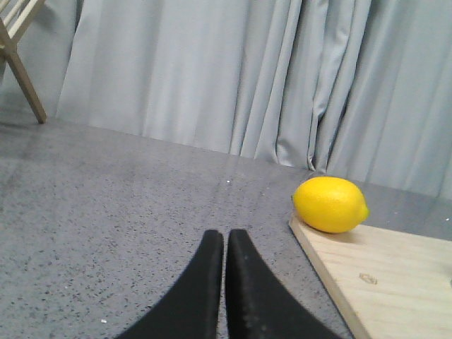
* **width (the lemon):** 8 centimeters
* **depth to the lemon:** 40 centimeters
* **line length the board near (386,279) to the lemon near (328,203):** 10 centimeters
